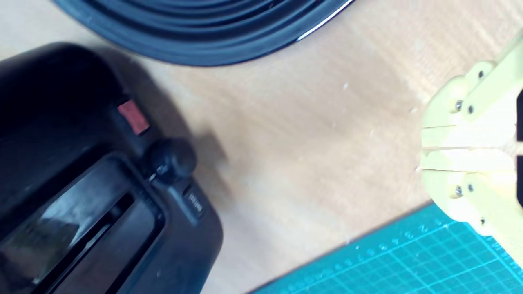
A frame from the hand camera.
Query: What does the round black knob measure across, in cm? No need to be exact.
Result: 4 centimetres
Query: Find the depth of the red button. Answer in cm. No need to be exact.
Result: 24 centimetres
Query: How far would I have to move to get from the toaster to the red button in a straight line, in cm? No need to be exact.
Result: 5 centimetres
